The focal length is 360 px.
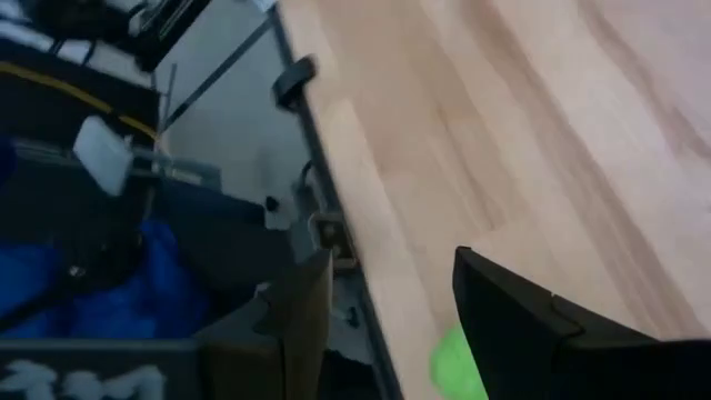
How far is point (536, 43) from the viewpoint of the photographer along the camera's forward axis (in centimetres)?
25.2

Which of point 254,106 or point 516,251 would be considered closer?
point 516,251

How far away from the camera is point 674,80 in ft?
0.671

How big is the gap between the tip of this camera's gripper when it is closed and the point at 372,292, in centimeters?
19.6

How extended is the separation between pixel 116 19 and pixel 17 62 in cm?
196.7

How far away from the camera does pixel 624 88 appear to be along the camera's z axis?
0.217 meters

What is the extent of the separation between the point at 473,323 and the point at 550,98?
208 millimetres

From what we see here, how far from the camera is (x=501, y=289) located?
0.075 meters

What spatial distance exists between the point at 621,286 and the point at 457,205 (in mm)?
110

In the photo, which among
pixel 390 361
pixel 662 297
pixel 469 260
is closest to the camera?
pixel 469 260

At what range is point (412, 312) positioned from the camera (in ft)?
0.900

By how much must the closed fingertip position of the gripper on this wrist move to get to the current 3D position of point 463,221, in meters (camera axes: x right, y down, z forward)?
(0.068, -0.004, 0.153)

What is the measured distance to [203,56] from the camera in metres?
2.076

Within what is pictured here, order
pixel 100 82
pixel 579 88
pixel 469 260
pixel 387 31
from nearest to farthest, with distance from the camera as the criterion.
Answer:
1. pixel 469 260
2. pixel 579 88
3. pixel 387 31
4. pixel 100 82

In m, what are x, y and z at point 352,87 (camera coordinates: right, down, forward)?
(-0.003, -0.109, 0.342)

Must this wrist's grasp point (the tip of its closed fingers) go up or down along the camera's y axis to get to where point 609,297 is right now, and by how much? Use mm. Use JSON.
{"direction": "down", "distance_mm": 37}

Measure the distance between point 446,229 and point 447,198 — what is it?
2.4 cm

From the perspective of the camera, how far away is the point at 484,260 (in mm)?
95

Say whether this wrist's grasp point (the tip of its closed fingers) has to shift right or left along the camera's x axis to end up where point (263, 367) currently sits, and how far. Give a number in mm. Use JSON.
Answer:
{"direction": "left", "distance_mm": 24}

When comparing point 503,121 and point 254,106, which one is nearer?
point 503,121

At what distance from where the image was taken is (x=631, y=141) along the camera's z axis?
0.695 feet

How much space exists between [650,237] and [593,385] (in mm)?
200

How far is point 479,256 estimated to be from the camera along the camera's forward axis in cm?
9.9

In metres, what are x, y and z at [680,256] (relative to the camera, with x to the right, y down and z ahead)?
(0.175, 0.029, 0.192)

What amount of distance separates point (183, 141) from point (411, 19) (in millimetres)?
2032

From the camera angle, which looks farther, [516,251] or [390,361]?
[390,361]

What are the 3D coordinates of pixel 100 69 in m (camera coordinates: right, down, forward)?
(-1.517, -0.787, 2.114)
